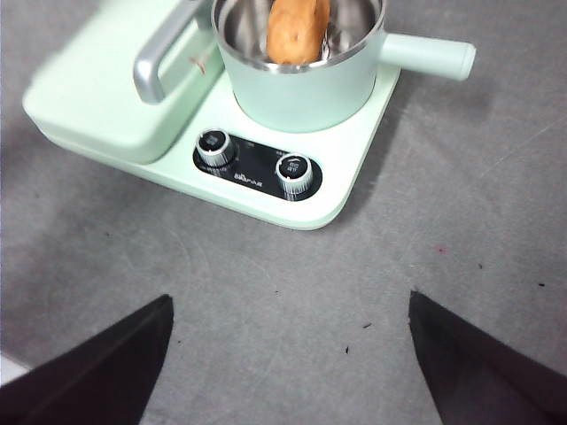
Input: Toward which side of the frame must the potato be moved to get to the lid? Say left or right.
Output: left
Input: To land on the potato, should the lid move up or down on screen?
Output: up
